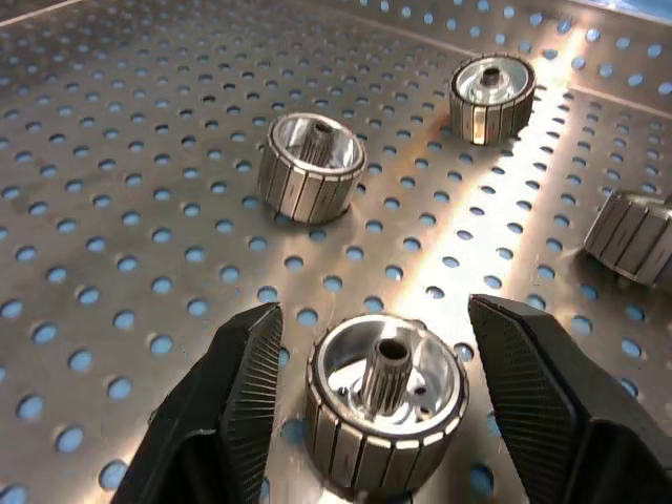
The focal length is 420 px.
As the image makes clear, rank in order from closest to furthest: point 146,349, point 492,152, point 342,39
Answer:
point 146,349 → point 492,152 → point 342,39

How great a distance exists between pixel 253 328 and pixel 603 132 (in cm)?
22.7

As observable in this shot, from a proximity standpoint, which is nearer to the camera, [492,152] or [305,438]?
[305,438]

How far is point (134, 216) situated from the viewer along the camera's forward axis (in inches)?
6.19

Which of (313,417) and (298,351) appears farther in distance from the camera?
(298,351)

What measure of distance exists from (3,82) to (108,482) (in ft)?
0.685

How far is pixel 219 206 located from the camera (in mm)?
166

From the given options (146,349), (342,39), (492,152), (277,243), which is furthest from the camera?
(342,39)

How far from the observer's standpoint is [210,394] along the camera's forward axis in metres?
0.068

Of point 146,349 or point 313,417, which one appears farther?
point 146,349

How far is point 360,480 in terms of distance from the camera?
0.093 m

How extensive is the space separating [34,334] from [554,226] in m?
0.193

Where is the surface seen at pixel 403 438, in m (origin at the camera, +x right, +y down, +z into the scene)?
(0.014, 0.039, 0.087)

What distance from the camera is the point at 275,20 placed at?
0.282 m

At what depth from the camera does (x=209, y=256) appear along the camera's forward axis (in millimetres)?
148

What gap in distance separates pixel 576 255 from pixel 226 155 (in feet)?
0.503

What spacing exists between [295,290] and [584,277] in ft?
0.357

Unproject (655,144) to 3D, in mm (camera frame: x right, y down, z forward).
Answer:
(171, -59, 221)

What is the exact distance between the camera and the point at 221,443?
6.3 cm

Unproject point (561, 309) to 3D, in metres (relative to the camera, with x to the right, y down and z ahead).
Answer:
(0.079, 0.019, 0.146)

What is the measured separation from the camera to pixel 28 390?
4.38 inches

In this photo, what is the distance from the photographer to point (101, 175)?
0.170 m

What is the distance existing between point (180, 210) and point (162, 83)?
0.327 feet
